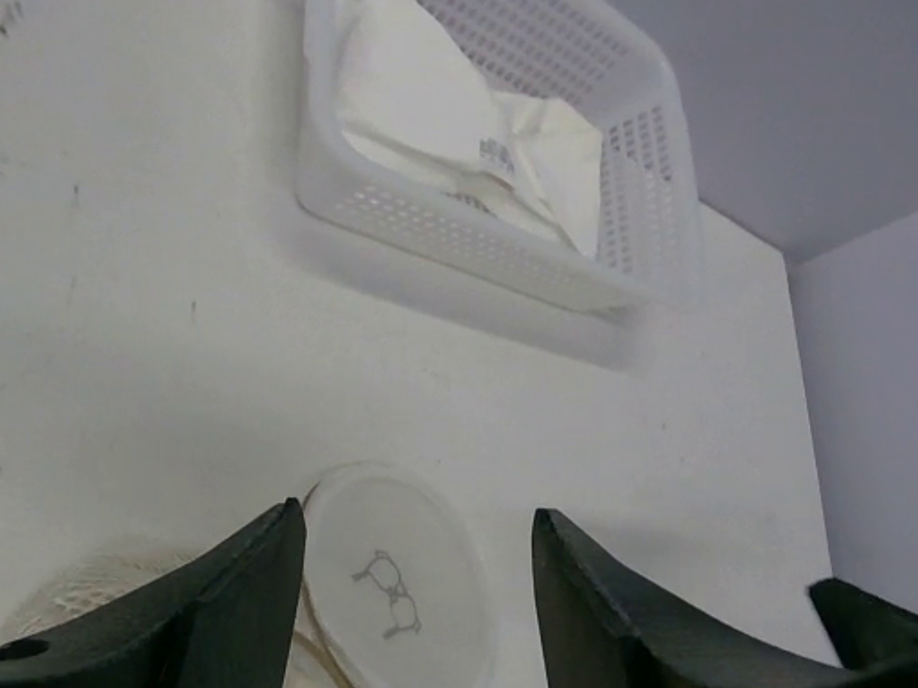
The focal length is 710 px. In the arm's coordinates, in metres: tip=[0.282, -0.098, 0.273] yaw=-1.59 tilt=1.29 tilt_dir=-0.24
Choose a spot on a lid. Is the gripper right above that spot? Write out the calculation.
Lid: pixel (394, 579)
Where the gripper would land: (114, 607)
Error right in the image ≈ 0.156 m
Error up in the image ≈ 0.028 m
Image right, in the arm's axes = (cos(yaw), sin(yaw)) = (cos(-1.59), sin(-1.59)) = (-0.019, -1.000)
Image up, in the arm's axes = (-sin(yaw), cos(yaw)) = (1.000, -0.019)
Move = error right × image right + error up × image up = 0.156 × (-0.019, -1.000) + 0.028 × (1.000, -0.019) = (0.025, -0.157) m
New position = tip + move = (0.282, -0.098) + (0.025, -0.157) = (0.307, -0.255) m
Length of the move = √(0.025² + (-0.157)²) = 0.159 m
Lined up (within 0.02 m)? 0.159 ≥ 0.02, so no
